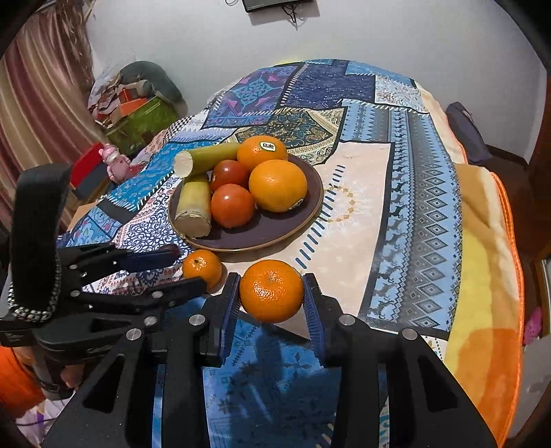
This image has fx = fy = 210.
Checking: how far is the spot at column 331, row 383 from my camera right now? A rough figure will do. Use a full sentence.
The estimated depth of the spot at column 331, row 383 from the camera is 12 cm.
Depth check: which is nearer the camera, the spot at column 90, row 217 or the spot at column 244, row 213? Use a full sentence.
Of the two, the spot at column 90, row 217 and the spot at column 244, row 213, the one nearest the camera is the spot at column 244, row 213.
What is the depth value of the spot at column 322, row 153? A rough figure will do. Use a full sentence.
The estimated depth of the spot at column 322, row 153 from the camera is 31 cm.
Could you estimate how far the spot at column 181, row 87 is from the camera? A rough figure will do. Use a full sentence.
By my estimate, the spot at column 181, row 87 is 127 cm from the camera.
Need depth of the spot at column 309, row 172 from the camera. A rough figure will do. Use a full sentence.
From the viewpoint of this photo, the spot at column 309, row 172 is 27 cm away.
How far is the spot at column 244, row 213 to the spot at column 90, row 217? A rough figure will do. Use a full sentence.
In the real scene, the spot at column 244, row 213 and the spot at column 90, row 217 are separated by 39 cm, point to point.
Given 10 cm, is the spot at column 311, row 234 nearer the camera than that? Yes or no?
No
